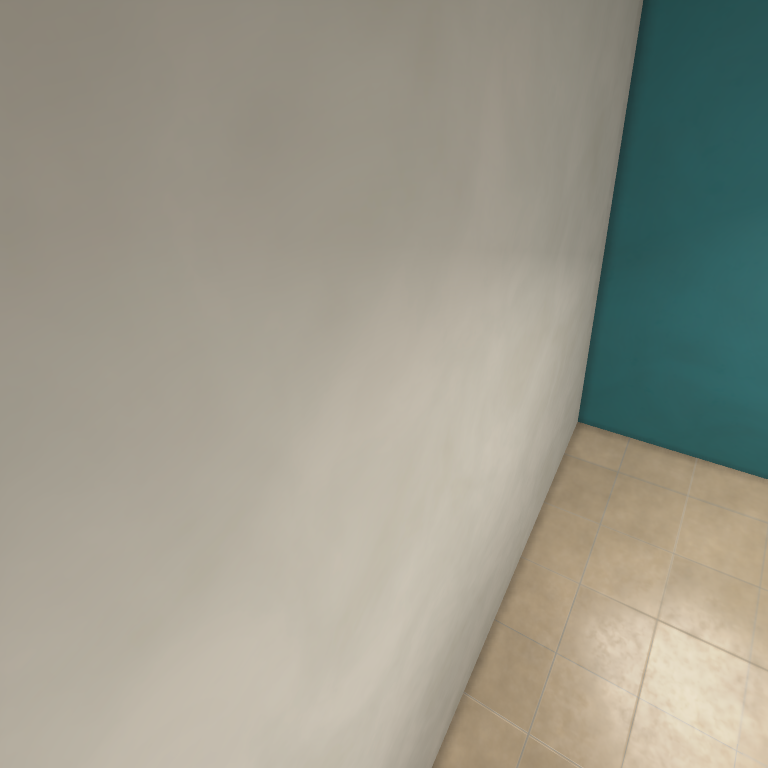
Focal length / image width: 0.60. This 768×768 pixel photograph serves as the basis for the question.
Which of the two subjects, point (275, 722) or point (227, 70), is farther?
point (275, 722)

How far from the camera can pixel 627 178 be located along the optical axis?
1546mm

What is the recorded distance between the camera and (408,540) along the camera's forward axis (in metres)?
0.87

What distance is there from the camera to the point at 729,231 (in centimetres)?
150.2

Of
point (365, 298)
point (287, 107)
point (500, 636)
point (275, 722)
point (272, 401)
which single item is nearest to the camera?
point (287, 107)

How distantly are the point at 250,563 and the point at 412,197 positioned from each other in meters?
0.45

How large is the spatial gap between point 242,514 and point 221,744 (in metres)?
0.30

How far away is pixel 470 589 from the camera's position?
56.68 inches

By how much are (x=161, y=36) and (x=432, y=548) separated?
940 millimetres

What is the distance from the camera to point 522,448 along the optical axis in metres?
1.51

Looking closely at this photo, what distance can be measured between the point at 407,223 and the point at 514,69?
340 millimetres

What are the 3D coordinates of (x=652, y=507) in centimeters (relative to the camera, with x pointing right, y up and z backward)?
(122.9, -56.5, -217.5)

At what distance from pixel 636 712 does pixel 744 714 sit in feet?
1.15

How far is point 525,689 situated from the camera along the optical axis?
5.989 feet

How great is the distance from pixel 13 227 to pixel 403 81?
39.1cm

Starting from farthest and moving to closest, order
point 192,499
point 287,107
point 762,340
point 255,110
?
point 762,340 → point 192,499 → point 287,107 → point 255,110

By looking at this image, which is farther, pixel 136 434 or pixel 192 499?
pixel 192 499

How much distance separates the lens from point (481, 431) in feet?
3.51

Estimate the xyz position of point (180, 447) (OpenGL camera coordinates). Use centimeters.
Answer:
(-16.1, -5.0, -37.5)

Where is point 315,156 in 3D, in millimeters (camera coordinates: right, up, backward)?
(-59, 197, -411)

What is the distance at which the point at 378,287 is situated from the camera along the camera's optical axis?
1.808 feet

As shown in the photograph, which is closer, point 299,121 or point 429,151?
point 299,121

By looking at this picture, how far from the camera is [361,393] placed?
0.58 metres
